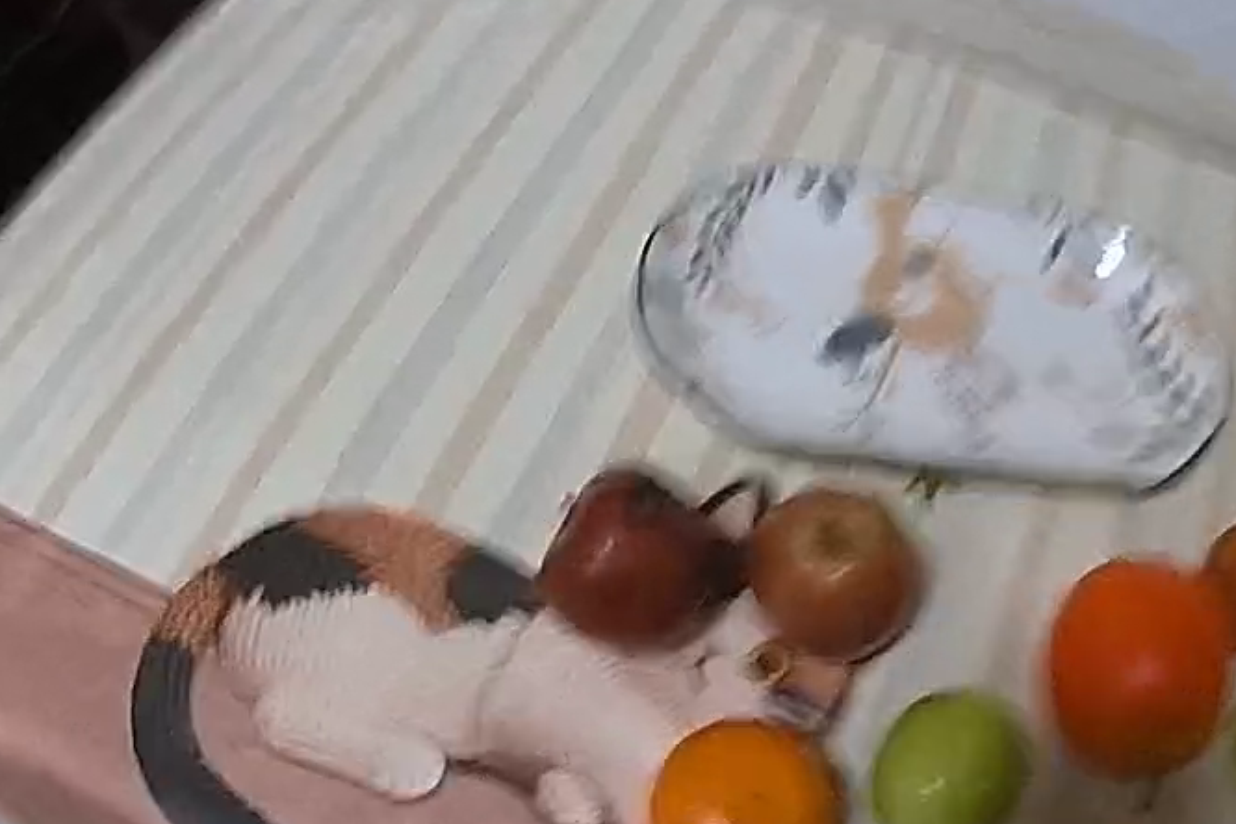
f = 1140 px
[request] Which object has the smaller footprint in reality, the orange at pixel 748,802 or the patterned plate at pixel 830,309?
[reply] the orange
[request] Assuming the camera doesn't move, which way should the green apple at pixel 954,761 be pushed sideways so it sits in the horizontal centre of the image?
[reply] left
[request] How must the patterned plate at pixel 830,309 translate in the camera frame (left/right, up/down, forward/back) to arrive where the green apple at pixel 954,761 is?
[reply] 0.5 cm to the right, then 17.8 cm down, then 14.2 cm back
[request] Which horizontal direction does the orange at pixel 748,802 take toward the green apple at pixel 954,761 in this image, right or left?
[reply] right
[request] With fingers that open to 8.9 cm, is the brown apple at pixel 830,559 narrow enough for the gripper to close around it?
[reply] yep
[request] To be placed on the patterned plate at pixel 830,309, does the orange at pixel 748,802 have to go down or up in the frame?
[reply] up
[request] Which way does the brown apple at pixel 830,559 have to go in the picture to reach the patterned plate at pixel 830,309? Up or down?
[reply] up
